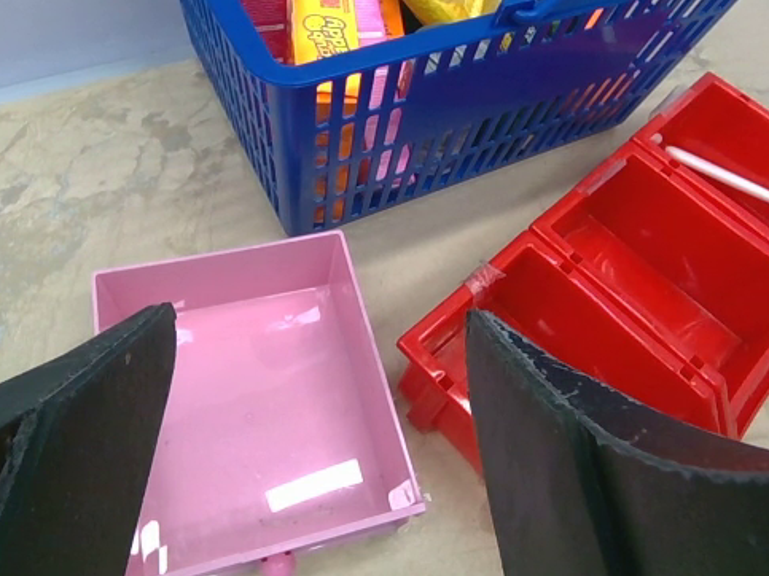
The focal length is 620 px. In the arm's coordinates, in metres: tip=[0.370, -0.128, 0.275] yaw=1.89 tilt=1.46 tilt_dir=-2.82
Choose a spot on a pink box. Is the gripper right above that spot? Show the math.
Pink box: at (281, 462)
Spot straight below the gripper: (303, 517)
Offset right in the image ≈ -0.014 m
Offset up in the image ≈ 0.030 m
Image right, in the arm's axes = (cos(yaw), sin(yaw)) = (cos(1.89), sin(1.89)) = (-0.314, 0.949)
Image up, in the arm's axes = (-sin(yaw), cos(yaw)) = (-0.949, -0.314)
Move = offset right × image right + offset up × image up = -0.014 × (-0.314, 0.949) + 0.030 × (-0.949, -0.314) = (-0.024, -0.023) m
Target = tip + move = (0.370, -0.128) + (-0.024, -0.023) = (0.346, -0.151) m
Length of the move = √((-0.024)² + (-0.023)²) = 0.033 m
Lined up (within 0.02 m)? 0.033 ≥ 0.02, so no
